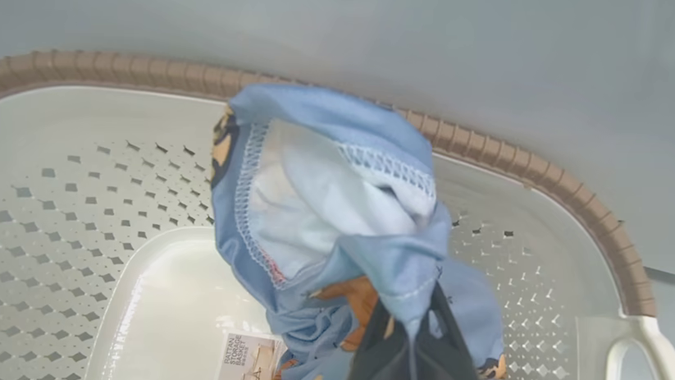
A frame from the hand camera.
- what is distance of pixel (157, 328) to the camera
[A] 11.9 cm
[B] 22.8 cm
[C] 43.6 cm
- [B] 22.8 cm
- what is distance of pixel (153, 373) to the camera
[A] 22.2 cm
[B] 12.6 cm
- [A] 22.2 cm
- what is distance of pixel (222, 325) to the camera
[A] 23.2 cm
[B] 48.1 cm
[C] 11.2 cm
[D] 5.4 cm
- [A] 23.2 cm
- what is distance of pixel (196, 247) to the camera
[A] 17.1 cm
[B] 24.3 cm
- [B] 24.3 cm
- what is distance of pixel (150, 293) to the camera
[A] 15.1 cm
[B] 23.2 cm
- [B] 23.2 cm
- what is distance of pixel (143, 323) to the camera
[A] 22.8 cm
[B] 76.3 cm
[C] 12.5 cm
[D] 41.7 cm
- [A] 22.8 cm
